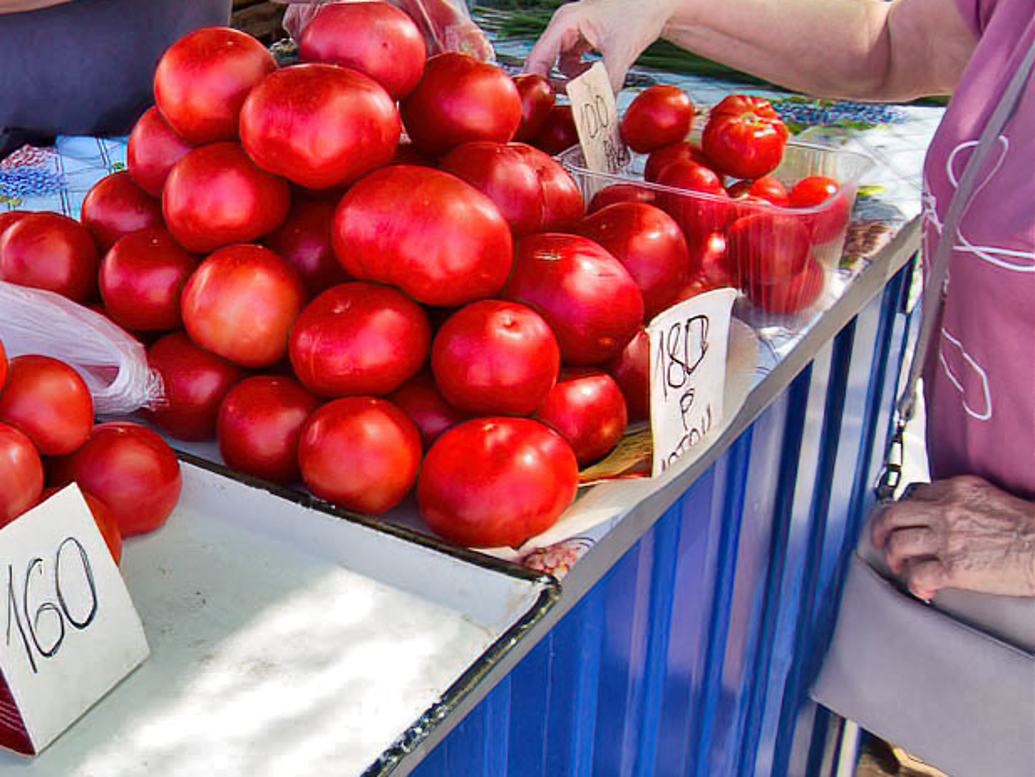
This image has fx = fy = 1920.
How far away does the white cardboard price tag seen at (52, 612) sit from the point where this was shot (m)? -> Maybe 0.977m.
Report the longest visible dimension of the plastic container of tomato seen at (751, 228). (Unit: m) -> Around 0.206m long.
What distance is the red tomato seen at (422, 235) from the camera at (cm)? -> 111.2cm.
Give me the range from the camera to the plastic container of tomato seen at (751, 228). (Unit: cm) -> Around 131.8cm.
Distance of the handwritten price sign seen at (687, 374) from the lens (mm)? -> That's 1147mm.
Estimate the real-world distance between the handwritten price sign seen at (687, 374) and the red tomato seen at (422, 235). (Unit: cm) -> Just about 18.3cm.
